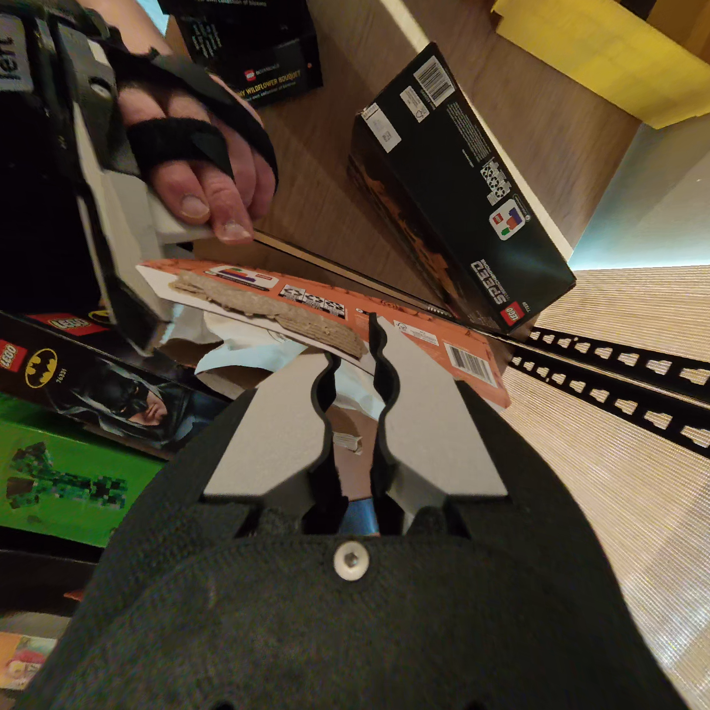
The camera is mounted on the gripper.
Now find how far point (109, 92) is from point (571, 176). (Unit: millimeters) 528 mm
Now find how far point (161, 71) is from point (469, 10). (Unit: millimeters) 427 mm
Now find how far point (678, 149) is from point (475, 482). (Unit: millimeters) 581 mm
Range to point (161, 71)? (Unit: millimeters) 154 mm
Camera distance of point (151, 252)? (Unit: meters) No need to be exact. 0.13 m
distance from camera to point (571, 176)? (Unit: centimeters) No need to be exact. 42 cm
